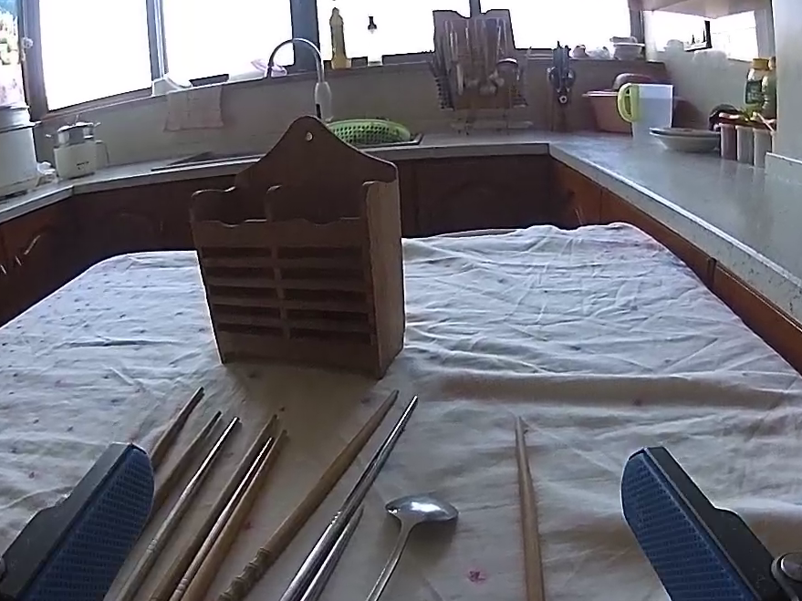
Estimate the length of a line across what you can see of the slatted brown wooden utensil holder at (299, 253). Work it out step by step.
Physical span ≈ 18.7 cm
Opposite edges: (292, 124), (302, 363)
Span in the image = √((302 − 292)² + (363 − 124)²) = 239 px
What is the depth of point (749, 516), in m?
0.206
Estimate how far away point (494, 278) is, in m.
0.569
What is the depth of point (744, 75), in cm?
118.0
